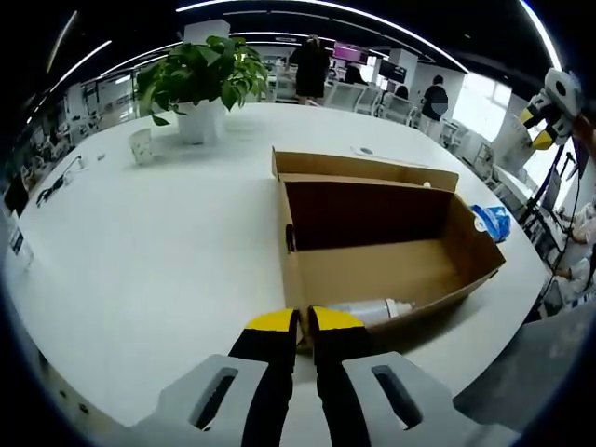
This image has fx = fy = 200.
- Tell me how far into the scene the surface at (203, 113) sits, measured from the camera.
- I'd estimate 388 mm.
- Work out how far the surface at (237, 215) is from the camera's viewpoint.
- 284 mm, roughly.
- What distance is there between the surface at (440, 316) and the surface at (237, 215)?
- About 328 mm, straight-line.
